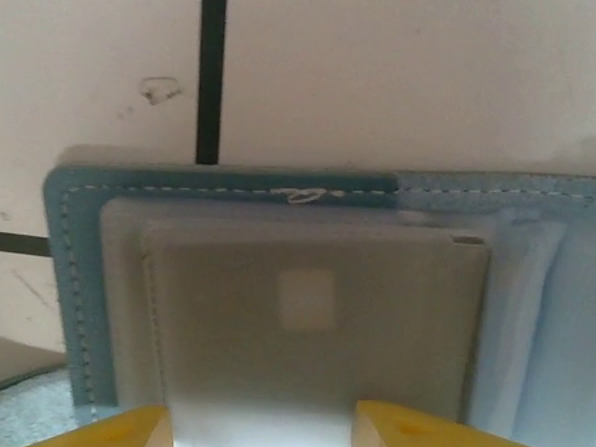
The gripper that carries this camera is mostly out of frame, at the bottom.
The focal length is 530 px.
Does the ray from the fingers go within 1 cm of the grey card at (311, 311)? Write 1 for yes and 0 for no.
0
